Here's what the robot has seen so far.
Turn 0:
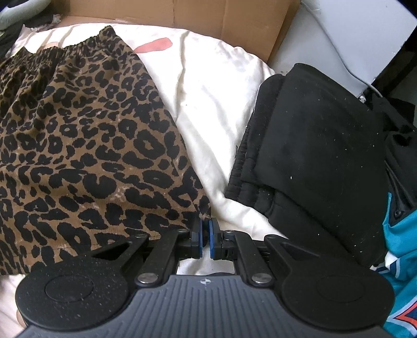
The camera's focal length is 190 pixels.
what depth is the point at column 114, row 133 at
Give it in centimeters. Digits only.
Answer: 18.5
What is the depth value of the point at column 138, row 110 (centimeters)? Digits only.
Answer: 20.1
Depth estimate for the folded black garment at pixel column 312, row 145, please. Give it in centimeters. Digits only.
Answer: 19.0
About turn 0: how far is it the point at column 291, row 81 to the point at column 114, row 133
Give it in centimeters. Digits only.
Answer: 24.4
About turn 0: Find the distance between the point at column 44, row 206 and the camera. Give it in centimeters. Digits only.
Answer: 13.1
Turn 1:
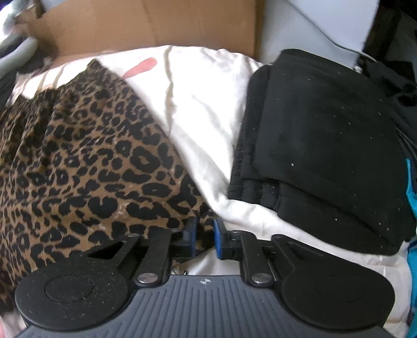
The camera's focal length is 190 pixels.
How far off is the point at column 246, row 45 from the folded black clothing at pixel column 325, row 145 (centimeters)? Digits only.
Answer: 26.3
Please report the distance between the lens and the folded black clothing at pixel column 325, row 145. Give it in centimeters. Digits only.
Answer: 16.5
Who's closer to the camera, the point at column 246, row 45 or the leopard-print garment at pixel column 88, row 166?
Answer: leopard-print garment at pixel column 88, row 166
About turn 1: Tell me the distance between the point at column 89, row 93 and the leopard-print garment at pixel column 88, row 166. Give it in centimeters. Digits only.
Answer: 16.9
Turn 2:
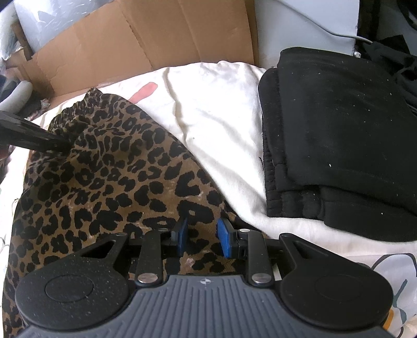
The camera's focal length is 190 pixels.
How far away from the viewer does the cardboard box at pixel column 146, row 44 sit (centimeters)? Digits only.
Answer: 32.0
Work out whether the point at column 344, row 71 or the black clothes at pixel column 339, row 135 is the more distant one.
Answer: point at column 344, row 71
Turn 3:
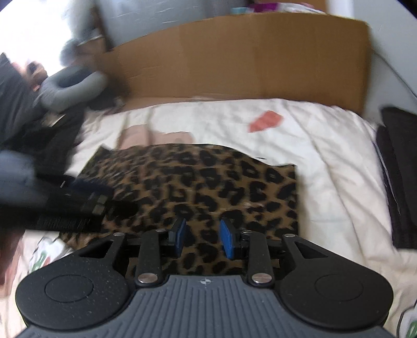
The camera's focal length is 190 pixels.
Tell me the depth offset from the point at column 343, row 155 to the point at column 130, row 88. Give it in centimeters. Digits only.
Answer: 39.2
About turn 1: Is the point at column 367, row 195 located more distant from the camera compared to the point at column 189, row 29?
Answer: Nope
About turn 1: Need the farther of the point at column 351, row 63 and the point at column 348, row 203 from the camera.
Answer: point at column 351, row 63
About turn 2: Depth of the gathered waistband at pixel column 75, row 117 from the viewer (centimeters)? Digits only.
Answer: 25.9
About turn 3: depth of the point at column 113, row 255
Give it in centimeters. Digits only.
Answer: 6.5
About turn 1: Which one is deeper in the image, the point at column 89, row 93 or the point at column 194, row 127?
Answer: point at column 89, row 93
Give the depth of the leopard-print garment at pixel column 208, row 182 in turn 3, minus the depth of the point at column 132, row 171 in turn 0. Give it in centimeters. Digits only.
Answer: 5.7
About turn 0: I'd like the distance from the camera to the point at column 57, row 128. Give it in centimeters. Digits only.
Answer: 17.3
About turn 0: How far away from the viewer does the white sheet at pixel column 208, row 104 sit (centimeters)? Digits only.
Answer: 22.9
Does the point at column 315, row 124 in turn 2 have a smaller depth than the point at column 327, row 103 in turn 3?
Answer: Yep
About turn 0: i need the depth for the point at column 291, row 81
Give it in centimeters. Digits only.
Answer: 23.7
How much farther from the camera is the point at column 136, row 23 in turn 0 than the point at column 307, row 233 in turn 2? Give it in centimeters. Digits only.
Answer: 20.4
